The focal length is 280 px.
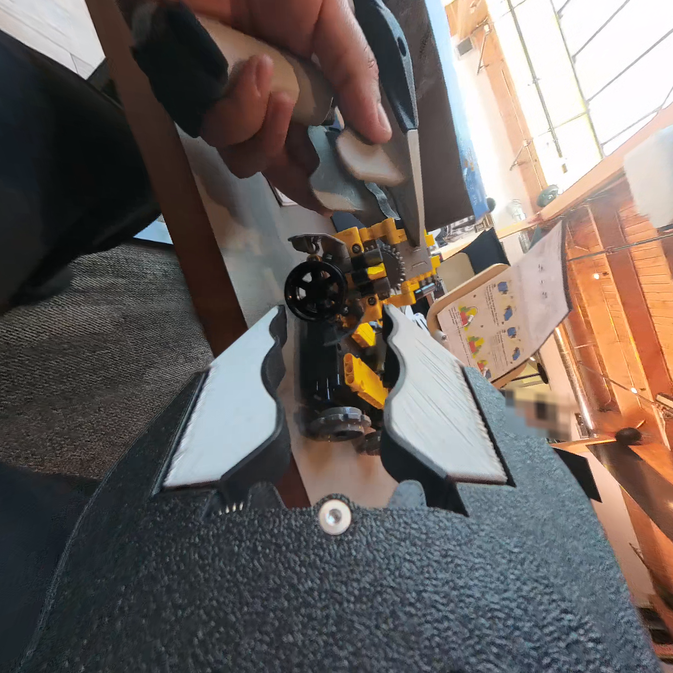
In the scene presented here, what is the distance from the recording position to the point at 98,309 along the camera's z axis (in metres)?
0.713

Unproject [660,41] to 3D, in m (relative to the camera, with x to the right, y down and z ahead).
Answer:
(4.665, -4.247, 4.061)

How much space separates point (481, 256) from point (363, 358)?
1.756m

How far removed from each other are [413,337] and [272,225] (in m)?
0.173

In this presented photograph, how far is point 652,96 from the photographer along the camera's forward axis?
4.320 metres

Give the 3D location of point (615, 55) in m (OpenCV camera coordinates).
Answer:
(4.560, -4.588, 4.617)

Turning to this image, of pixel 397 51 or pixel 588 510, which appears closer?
pixel 588 510

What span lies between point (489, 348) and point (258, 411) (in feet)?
2.459

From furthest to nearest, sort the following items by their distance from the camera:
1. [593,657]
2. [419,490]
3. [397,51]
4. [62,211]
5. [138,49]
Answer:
[62,211]
[397,51]
[138,49]
[419,490]
[593,657]

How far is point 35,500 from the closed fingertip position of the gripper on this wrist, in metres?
0.193

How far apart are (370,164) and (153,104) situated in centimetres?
13.1

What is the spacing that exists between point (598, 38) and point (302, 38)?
26.469 ft

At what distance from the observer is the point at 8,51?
181 mm

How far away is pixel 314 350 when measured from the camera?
0.202 m

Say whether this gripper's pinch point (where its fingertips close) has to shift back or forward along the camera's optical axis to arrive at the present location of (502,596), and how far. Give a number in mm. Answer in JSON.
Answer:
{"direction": "back", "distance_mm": 110}

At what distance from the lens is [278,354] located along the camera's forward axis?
0.341ft

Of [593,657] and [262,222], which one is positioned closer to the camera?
[593,657]

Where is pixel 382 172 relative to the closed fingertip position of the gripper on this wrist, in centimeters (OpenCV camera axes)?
(2.6, -7.8, 0.5)

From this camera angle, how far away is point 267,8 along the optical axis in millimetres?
121

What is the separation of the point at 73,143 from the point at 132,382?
2.207ft

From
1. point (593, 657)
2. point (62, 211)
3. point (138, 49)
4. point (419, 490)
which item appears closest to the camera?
point (593, 657)

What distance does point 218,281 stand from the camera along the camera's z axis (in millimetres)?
167

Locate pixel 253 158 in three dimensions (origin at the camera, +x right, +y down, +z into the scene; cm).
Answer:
(-4.5, -9.8, 15.5)

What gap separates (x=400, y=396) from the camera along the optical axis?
83mm

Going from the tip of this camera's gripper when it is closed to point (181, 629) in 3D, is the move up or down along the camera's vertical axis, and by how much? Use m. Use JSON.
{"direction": "down", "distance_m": 0.055}

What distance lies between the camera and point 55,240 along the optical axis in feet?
0.713
